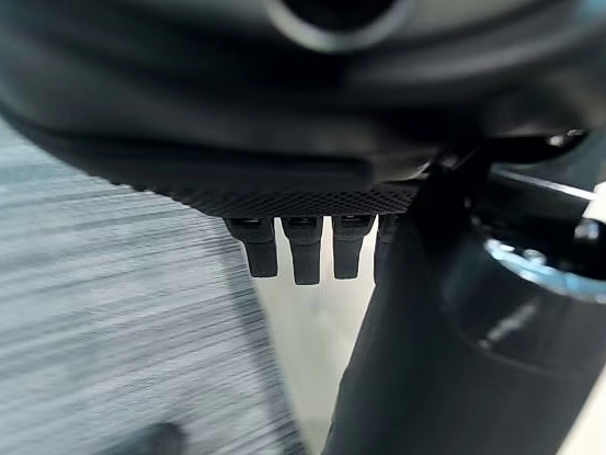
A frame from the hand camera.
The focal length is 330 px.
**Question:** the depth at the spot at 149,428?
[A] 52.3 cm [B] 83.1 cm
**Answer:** [A] 52.3 cm

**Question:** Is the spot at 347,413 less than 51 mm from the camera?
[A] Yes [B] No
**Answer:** [B] No

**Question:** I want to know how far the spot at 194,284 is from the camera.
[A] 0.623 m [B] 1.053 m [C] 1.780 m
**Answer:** [A] 0.623 m

